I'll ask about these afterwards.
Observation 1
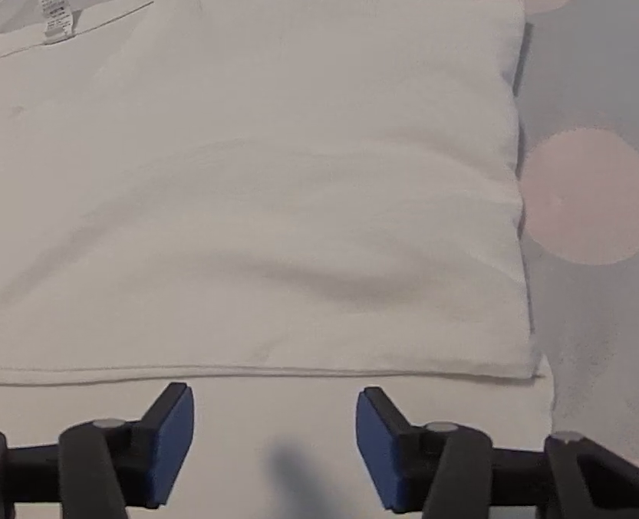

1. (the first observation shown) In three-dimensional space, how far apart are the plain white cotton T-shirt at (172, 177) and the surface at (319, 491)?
about 0.165m
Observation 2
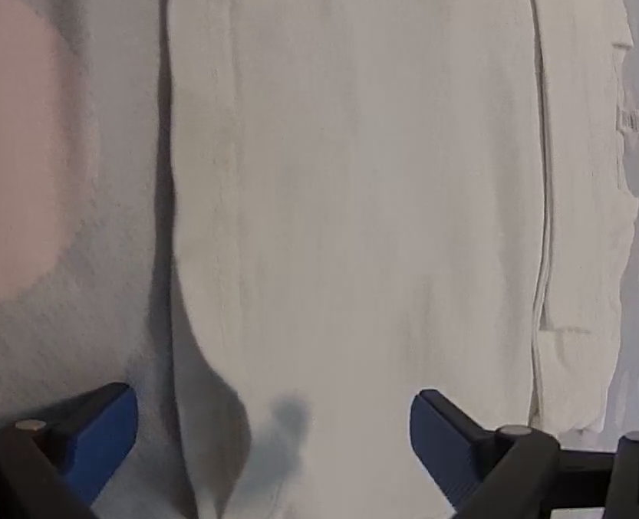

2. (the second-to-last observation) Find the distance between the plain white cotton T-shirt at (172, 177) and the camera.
about 0.277m
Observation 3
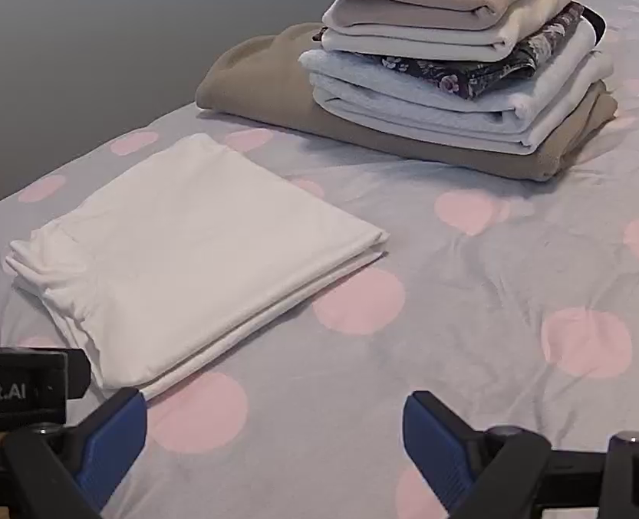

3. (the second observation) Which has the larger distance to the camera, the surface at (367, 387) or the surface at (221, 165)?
the surface at (367, 387)
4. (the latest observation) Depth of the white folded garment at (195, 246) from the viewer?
about 0.496m
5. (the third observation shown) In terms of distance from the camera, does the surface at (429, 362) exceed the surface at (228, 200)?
no
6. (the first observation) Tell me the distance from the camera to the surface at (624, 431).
about 0.188m
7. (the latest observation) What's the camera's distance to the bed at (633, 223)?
about 0.461m
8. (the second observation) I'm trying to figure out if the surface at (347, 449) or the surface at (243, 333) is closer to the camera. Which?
the surface at (243, 333)
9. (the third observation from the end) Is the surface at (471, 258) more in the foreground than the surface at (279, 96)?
yes
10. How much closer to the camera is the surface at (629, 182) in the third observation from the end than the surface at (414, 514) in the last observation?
0.061m
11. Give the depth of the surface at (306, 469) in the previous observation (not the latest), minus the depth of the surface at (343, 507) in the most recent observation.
-0.121m
